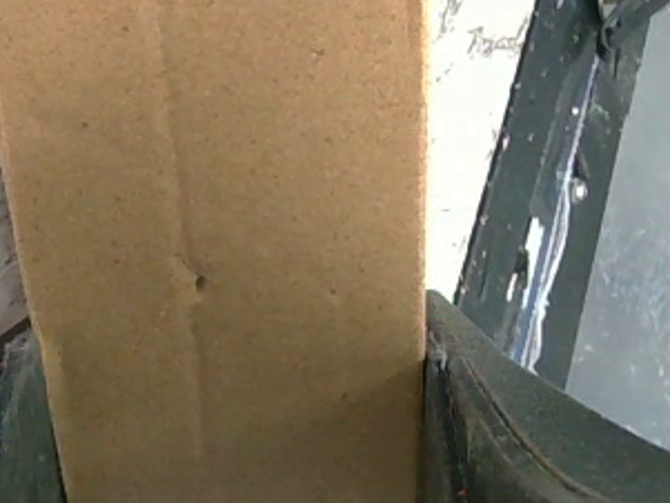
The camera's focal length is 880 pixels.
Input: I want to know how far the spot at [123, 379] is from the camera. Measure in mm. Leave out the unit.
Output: 113
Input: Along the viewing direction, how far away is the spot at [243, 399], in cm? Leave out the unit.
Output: 11.6
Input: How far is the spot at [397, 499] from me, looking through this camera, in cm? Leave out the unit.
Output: 12.5
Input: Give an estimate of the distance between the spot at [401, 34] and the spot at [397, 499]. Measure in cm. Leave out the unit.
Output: 6.6
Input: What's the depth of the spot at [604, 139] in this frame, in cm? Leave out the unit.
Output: 45.6
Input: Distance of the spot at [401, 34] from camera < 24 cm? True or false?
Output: true
